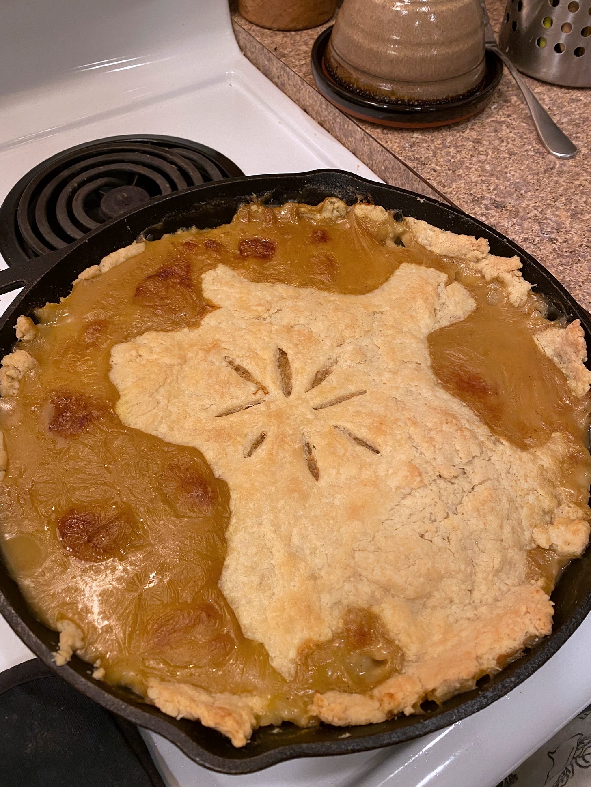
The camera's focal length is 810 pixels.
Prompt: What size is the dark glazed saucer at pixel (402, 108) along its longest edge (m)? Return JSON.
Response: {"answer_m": 0.140}

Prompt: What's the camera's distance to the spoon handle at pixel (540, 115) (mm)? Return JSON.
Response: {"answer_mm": 675}

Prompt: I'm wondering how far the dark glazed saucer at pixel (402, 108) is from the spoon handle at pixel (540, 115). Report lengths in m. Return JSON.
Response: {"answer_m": 0.123}

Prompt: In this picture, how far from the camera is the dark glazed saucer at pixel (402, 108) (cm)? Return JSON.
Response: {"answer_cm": 64.7}

